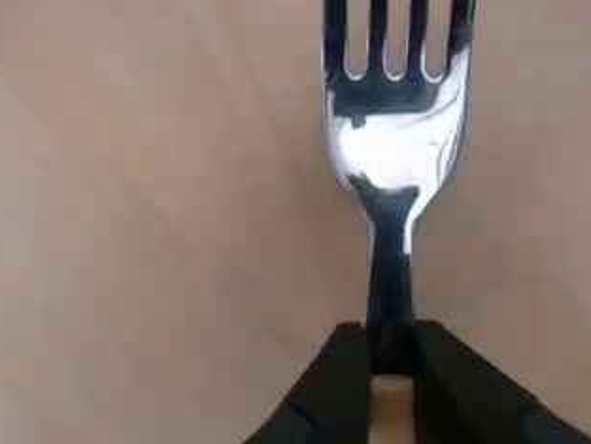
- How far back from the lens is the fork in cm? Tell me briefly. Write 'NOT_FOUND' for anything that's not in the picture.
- I'd estimate 10.6 cm.
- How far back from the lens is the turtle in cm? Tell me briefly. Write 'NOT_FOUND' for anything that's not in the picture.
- NOT_FOUND
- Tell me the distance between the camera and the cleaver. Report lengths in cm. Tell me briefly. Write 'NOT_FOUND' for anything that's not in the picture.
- NOT_FOUND
